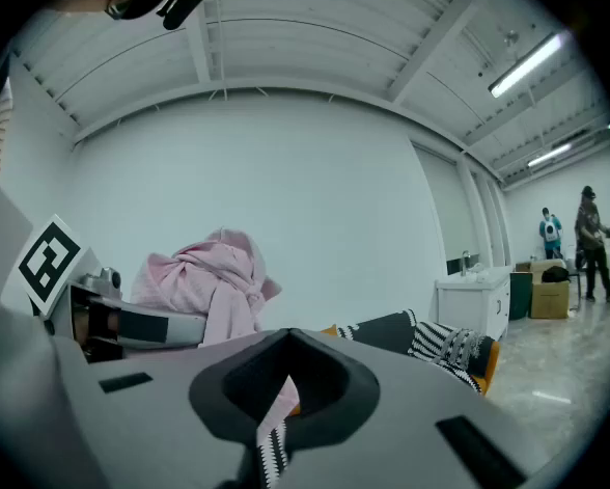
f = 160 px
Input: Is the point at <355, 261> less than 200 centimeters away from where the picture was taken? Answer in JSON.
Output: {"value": true}
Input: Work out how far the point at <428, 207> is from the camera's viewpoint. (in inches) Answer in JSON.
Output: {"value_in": 49.2}
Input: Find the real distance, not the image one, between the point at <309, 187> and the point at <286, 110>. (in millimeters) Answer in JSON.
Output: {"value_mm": 798}
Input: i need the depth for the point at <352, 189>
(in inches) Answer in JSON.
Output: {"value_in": 43.3}
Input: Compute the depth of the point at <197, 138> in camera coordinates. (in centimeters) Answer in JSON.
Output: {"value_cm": 92.4}
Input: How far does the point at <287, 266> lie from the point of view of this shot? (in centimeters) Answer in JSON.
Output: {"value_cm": 91.7}
